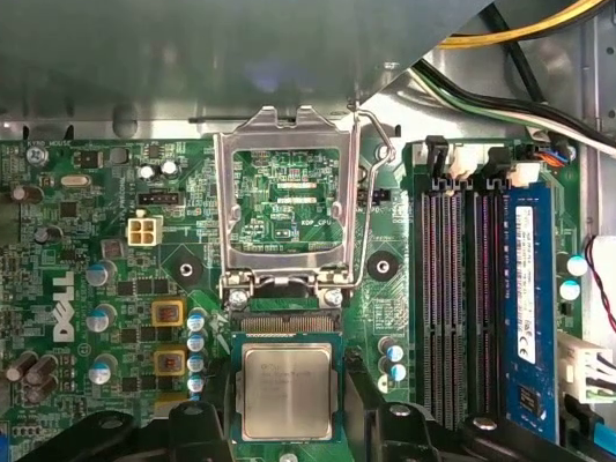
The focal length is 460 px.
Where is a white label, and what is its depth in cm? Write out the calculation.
Location: (524, 214)
Opposite edges: (524, 207), (526, 360)
Span in the image = sqrt((526 - 524)^2 + (360 - 207)^2) = 153 px
True span ≈ 5.4 cm
Depth = focal length * true span / span in the image = 460 * 5.4 / 153 = 16.2 cm
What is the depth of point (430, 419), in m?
0.110
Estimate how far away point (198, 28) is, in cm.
8.5
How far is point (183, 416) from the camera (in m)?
0.105
